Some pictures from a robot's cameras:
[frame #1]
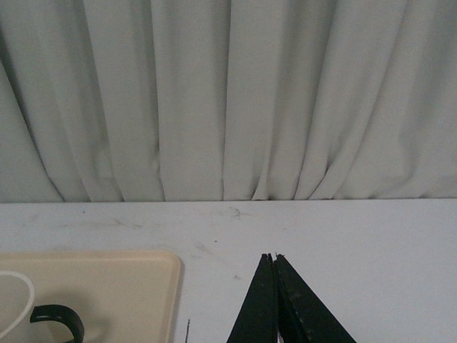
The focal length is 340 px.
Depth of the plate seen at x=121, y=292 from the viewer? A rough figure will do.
About 17 inches.
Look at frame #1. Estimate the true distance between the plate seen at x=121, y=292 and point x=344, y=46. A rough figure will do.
About 16 inches.
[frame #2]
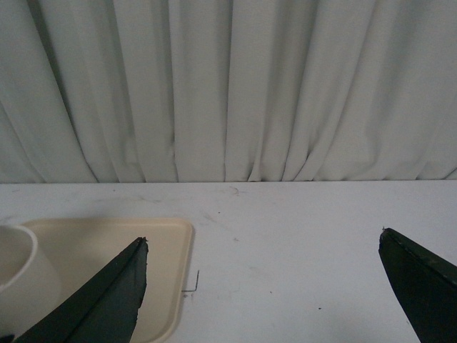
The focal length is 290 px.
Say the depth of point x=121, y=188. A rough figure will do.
About 24 inches.
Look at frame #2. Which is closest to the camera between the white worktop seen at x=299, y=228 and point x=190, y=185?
The white worktop seen at x=299, y=228.
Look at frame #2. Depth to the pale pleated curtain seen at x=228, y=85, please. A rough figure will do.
About 19 inches.
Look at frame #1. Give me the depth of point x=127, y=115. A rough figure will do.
About 19 inches.
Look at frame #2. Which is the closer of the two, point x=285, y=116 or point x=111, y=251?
Point x=111, y=251.
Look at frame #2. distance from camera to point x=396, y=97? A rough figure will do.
About 20 inches.
